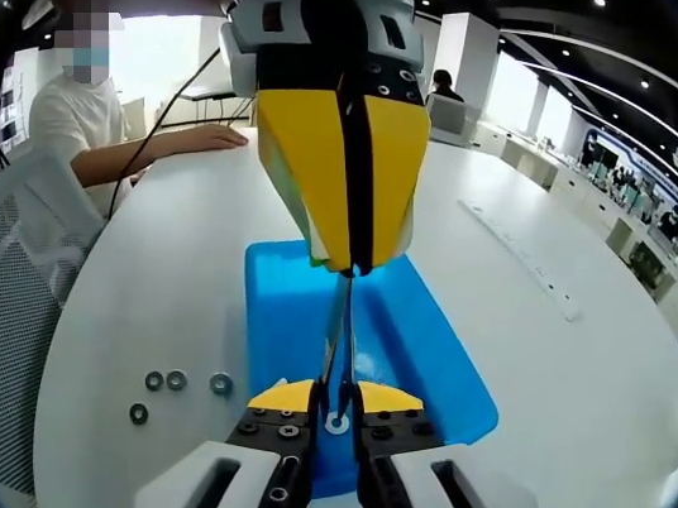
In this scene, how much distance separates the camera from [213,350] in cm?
17.2

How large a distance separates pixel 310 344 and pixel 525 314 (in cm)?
23.9

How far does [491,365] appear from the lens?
0.190 metres

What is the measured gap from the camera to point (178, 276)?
0.222 meters

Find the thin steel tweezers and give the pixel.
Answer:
(342, 325)

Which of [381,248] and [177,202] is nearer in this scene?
[381,248]

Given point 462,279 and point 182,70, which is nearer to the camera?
point 462,279

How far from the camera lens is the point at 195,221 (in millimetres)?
293

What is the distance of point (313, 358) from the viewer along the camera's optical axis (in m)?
0.179

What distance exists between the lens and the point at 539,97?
3.369 meters

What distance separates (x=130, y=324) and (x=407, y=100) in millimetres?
243

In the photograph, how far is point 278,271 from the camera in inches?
7.99

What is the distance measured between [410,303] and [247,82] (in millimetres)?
174

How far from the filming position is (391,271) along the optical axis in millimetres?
219

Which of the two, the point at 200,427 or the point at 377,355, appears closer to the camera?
the point at 200,427

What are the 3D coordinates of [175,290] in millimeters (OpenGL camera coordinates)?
(-148, -31, -207)

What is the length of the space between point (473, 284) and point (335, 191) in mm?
264

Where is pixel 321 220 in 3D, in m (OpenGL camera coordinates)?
(-0.004, 0.008, -0.061)
